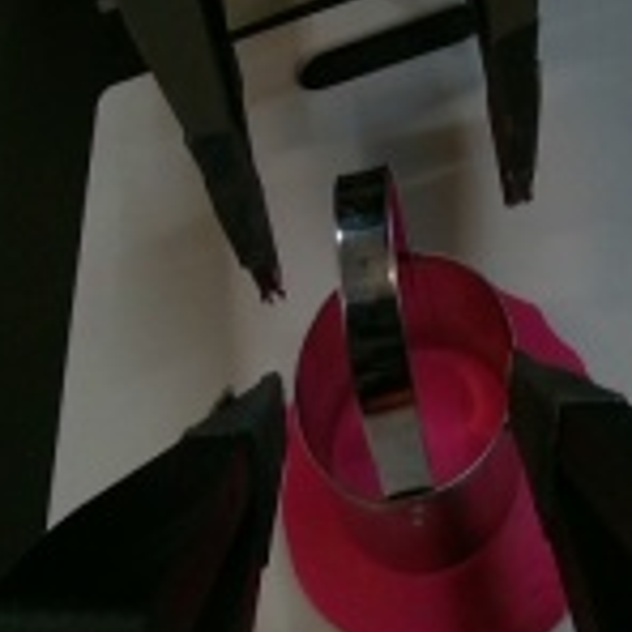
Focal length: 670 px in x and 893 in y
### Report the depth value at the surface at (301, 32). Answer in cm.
32.5 cm

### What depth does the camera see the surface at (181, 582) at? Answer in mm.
82 mm

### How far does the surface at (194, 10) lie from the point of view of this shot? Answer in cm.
16.9 cm

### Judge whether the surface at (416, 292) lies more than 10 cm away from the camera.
yes

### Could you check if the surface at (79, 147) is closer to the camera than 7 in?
no

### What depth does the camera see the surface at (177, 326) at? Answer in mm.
254 mm

